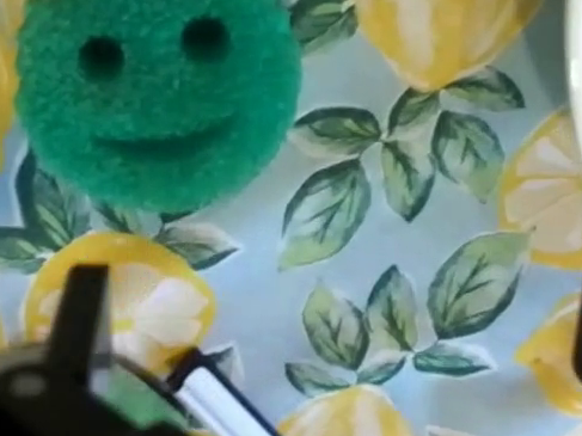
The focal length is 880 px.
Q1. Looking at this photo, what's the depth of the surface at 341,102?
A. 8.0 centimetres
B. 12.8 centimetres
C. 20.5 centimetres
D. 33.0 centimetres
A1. D

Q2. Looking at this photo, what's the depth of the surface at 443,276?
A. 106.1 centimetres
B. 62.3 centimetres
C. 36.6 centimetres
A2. C

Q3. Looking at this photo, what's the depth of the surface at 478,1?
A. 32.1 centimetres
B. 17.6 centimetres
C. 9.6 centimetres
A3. A

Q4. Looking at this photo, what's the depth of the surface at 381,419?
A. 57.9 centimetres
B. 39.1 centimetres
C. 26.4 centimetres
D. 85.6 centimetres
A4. B

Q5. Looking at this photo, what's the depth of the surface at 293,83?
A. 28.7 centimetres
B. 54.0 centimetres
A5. A

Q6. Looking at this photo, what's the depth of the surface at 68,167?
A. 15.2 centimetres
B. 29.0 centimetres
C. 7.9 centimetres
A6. B

